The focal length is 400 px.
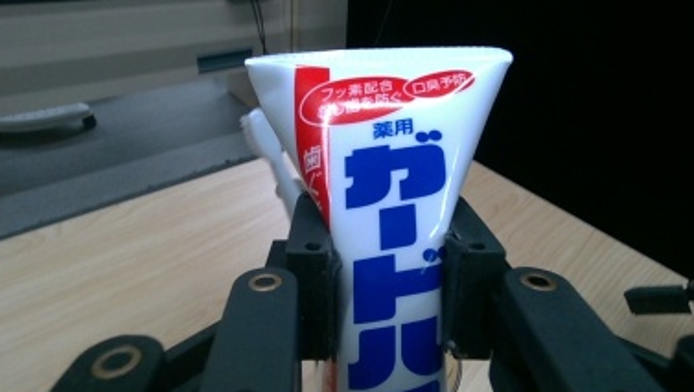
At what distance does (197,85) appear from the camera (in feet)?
7.18

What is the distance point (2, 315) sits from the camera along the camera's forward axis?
30.9 centimetres

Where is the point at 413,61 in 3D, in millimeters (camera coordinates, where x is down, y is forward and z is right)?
(-28, 83, 14)

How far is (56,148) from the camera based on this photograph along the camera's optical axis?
1573mm

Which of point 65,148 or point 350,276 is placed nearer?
point 350,276

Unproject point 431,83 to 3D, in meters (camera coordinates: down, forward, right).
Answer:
(-0.023, 0.082, 0.017)

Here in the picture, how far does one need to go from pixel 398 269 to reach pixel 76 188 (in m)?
1.63

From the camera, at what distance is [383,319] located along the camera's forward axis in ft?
0.28

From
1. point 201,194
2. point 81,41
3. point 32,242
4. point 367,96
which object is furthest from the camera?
point 81,41

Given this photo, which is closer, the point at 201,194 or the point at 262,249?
the point at 262,249

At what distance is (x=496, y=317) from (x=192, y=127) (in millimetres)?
1908

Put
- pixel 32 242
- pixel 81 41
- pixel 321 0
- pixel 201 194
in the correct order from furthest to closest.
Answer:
1. pixel 321 0
2. pixel 81 41
3. pixel 201 194
4. pixel 32 242

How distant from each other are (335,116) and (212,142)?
69.31 inches

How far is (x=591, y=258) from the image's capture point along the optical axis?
428 mm

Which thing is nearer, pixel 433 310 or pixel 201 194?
pixel 433 310

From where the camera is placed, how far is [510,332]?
0.231 feet

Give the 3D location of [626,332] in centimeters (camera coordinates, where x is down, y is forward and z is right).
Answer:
(12.0, 35.6, 24.6)

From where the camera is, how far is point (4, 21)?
3.296 feet

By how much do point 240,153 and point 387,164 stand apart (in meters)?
1.67

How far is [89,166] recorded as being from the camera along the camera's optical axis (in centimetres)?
150.0

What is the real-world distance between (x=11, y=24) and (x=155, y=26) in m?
0.36

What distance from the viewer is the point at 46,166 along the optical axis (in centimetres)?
147.3

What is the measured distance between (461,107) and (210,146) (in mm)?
1737
